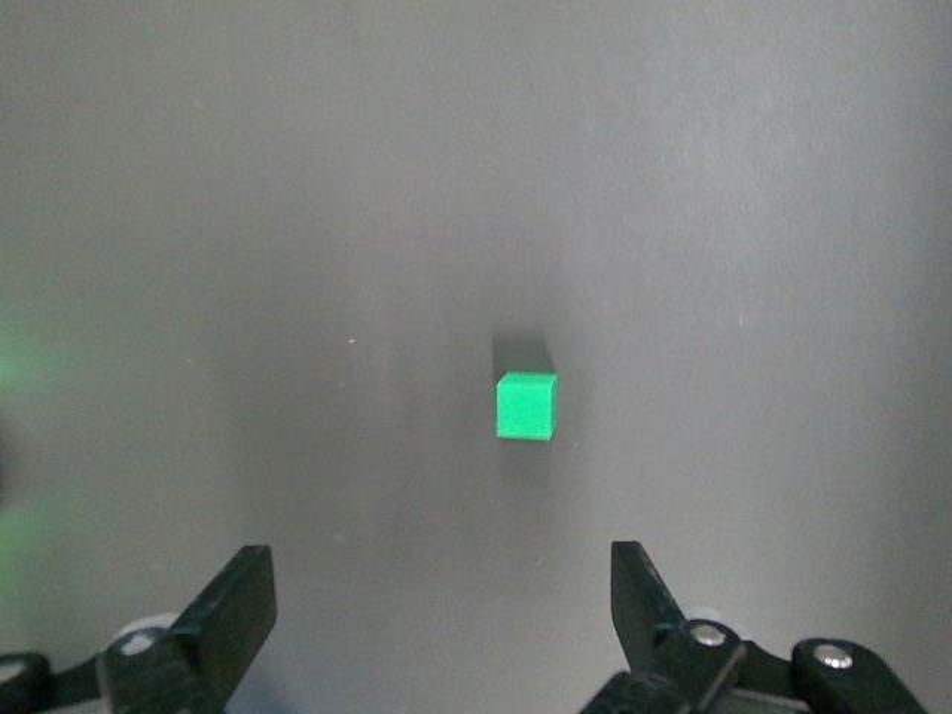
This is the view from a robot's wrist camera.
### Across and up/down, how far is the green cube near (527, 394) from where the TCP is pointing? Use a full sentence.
To face the green cube near (527, 394) head-on, the hand should translate 4.0 cm to the right and 2.3 cm up.

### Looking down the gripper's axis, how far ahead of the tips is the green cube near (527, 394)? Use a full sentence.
Moving straight along its axis, the tool tip reaches the level of the green cube near (527, 394) after 21.2 cm.

